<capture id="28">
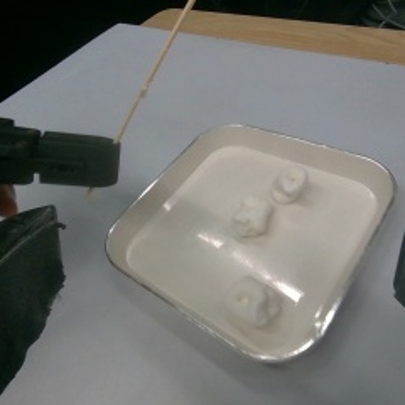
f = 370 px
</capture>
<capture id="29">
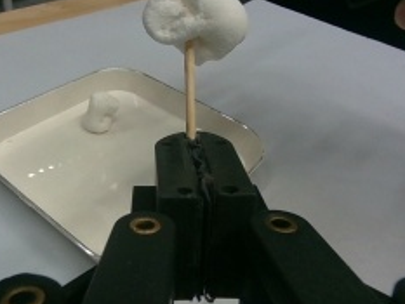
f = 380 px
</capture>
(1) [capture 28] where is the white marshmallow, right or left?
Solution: right
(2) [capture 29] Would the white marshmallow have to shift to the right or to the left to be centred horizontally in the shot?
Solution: right
